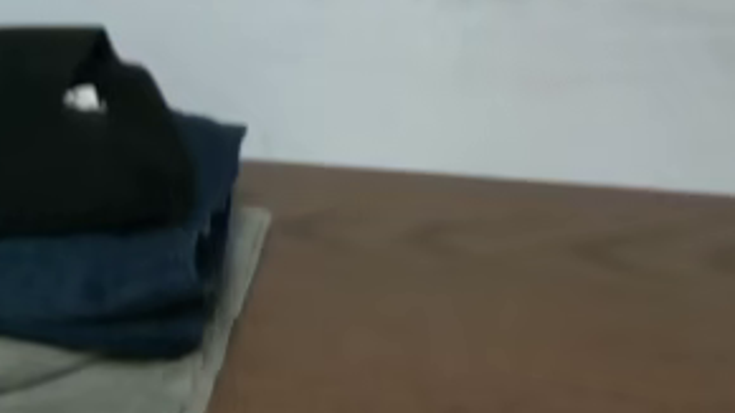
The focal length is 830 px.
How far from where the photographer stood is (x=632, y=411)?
1.384 feet

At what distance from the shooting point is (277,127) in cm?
62.1

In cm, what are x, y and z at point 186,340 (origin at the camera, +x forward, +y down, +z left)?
(38.0, 6.2, 8.4)

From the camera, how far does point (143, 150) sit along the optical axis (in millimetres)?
415

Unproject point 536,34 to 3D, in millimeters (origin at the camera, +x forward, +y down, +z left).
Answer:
(589, -123, -119)

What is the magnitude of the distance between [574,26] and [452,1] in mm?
89

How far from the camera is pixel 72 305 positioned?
0.353 m

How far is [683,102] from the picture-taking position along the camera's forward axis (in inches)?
24.23

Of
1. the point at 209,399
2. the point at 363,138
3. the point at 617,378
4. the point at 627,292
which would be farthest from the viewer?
the point at 363,138

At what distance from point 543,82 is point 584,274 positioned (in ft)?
0.503

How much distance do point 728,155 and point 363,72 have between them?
0.939 feet

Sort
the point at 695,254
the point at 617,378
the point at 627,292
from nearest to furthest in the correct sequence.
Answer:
the point at 617,378, the point at 627,292, the point at 695,254

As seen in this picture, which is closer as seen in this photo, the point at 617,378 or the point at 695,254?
the point at 617,378

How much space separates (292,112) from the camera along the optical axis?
0.616 m

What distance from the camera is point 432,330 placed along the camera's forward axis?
1.524ft

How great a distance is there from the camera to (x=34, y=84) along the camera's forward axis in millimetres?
417

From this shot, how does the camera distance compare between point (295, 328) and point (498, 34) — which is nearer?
point (295, 328)

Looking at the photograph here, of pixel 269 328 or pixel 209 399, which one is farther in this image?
pixel 269 328

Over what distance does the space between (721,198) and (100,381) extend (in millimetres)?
491

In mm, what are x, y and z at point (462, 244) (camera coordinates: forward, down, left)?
(550, 25, -62)

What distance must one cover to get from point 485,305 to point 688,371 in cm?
11.5

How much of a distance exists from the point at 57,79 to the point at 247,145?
210 millimetres

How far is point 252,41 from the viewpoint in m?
0.590
